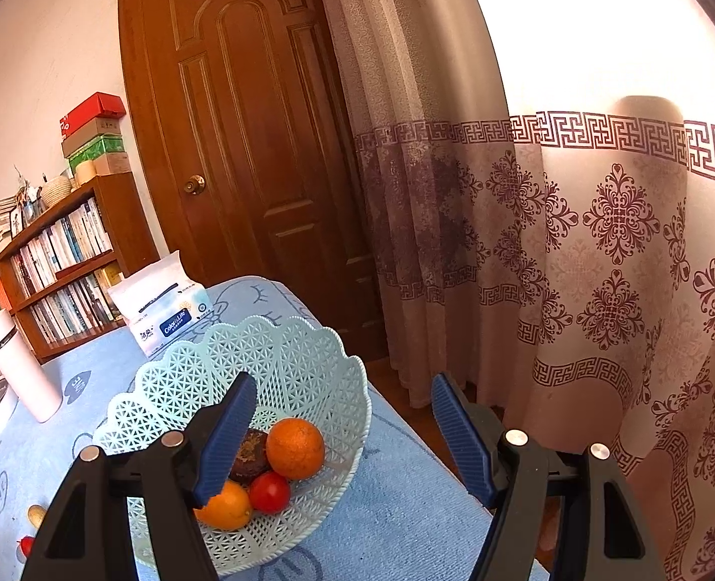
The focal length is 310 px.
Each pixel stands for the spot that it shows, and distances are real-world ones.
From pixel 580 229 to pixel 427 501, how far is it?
38.5 cm

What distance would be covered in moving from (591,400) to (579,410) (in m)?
0.03

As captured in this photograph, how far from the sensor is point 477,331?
84.6 centimetres

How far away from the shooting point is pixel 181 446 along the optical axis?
63 millimetres

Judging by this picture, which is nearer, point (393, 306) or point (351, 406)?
point (351, 406)

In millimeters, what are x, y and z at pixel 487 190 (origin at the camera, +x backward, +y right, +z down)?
(-627, 293, -225)

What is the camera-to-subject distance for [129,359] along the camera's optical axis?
0.34 m

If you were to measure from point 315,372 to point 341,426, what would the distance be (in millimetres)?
59

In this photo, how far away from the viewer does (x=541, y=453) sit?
0.206 feet

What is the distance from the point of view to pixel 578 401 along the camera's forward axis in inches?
17.82

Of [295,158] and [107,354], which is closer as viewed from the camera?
[107,354]

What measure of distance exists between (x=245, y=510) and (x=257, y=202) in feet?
3.45

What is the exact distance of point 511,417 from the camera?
671mm

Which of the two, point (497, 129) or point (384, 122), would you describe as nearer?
point (497, 129)

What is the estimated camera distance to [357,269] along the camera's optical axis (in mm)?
1209

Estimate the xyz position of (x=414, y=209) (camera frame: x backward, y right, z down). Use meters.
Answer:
(-0.703, 0.135, -0.191)

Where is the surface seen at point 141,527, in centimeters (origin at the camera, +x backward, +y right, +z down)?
(-11.0, -13.0, 14.5)

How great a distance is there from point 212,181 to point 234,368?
953 millimetres

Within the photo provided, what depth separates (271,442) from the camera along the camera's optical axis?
0.16 meters

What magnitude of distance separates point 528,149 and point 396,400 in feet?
3.06

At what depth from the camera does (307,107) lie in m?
0.94

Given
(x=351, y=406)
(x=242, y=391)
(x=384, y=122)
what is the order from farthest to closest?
(x=384, y=122) → (x=351, y=406) → (x=242, y=391)

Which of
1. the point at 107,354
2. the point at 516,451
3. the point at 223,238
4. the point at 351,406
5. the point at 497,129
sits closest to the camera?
the point at 516,451
